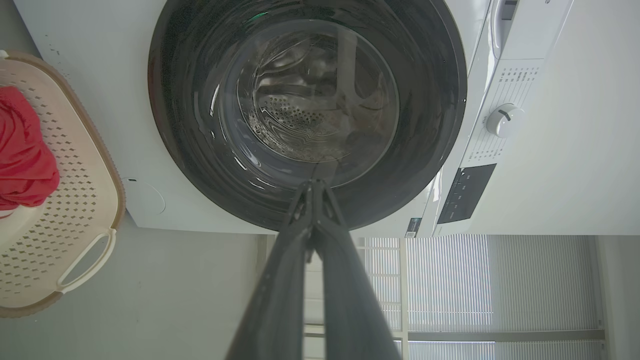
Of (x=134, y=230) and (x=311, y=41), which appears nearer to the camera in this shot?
(x=311, y=41)

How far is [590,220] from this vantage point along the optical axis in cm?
60.6

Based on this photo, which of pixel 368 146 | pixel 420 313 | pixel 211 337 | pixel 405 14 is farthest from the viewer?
pixel 420 313

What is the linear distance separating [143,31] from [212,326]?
1.207m

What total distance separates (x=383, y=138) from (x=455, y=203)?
240mm

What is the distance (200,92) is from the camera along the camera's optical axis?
39.4 cm

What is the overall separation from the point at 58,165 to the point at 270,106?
378 mm

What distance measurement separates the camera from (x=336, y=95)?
1.483 feet

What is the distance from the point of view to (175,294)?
84.3cm

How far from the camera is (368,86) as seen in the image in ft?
1.390

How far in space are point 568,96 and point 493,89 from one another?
6.17 inches

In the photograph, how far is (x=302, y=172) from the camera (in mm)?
538

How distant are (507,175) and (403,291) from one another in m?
1.579

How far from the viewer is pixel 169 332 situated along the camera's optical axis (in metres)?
0.809

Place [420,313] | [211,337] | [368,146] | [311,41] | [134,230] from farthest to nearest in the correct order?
[420,313], [211,337], [134,230], [368,146], [311,41]

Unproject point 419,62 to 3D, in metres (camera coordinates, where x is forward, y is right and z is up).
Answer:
(0.350, 0.146, 0.160)

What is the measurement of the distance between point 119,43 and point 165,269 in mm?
692

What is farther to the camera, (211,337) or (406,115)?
(211,337)

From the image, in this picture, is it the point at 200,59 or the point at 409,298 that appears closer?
the point at 200,59

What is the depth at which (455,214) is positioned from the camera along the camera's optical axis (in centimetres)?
55.6

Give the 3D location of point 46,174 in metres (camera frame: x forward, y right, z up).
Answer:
(0.364, -0.422, -0.001)

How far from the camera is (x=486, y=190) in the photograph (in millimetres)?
528

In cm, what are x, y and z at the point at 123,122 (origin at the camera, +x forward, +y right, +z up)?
(45.2, -36.3, 9.7)
